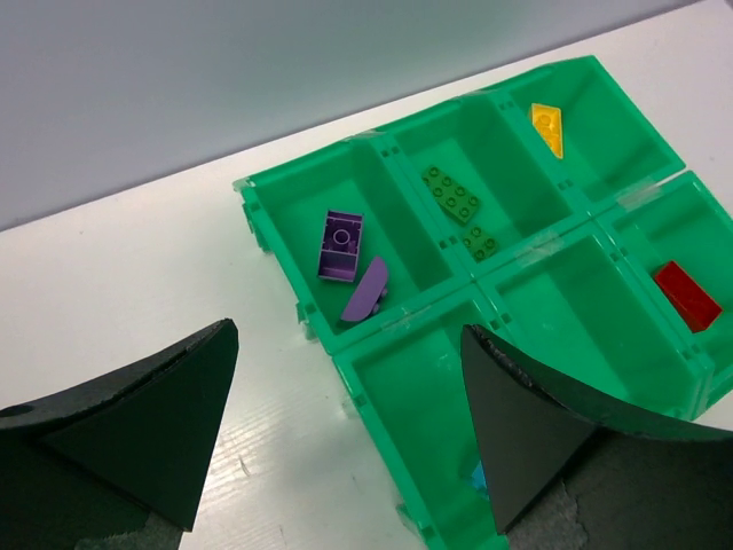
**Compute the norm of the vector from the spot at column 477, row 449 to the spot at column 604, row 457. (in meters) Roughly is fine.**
0.33

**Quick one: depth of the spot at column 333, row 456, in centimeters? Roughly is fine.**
35

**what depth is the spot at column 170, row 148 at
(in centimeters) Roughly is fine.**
39

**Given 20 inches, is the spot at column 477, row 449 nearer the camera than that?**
yes

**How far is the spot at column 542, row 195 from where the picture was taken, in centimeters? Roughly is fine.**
39

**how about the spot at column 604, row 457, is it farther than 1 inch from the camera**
yes

